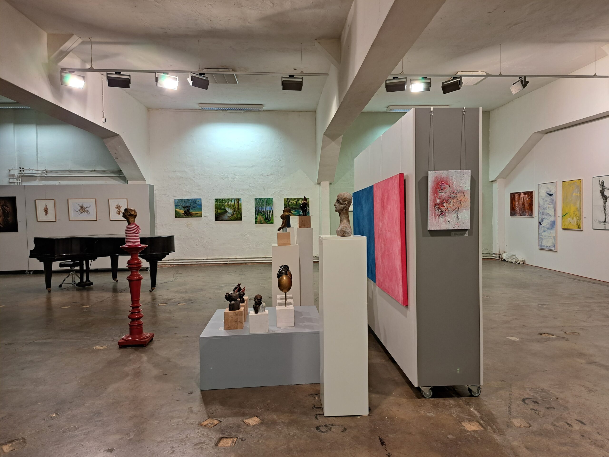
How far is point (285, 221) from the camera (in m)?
4.93
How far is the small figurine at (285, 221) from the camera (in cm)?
500.0
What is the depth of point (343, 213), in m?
2.93
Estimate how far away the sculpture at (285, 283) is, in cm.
364.1
